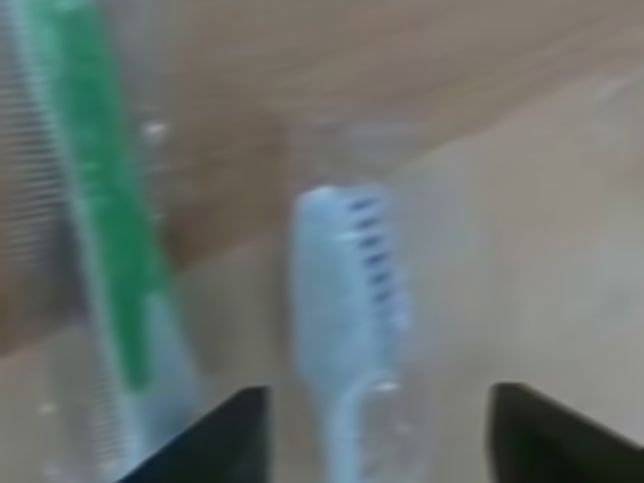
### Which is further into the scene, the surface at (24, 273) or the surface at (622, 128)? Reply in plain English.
Looks like the surface at (622, 128).

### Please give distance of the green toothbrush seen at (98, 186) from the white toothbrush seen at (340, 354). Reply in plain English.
1.6 in

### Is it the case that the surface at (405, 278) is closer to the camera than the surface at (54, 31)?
Nope

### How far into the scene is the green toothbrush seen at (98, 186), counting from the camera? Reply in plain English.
Somewhere near 3.8 in.

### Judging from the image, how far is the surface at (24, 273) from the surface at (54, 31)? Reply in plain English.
Around 1.3 in, point to point.

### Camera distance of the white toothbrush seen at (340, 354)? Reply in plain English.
That's 4.3 in.

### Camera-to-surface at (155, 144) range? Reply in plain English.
Maybe 4.1 in.

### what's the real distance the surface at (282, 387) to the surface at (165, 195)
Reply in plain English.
It's about 1.5 in.

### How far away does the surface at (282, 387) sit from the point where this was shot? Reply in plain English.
I'd estimate 4.8 in.

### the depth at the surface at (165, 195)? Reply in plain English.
It's about 4.2 in away.

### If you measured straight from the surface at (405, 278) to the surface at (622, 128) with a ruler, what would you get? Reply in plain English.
Roughly 2.0 in in a straight line.

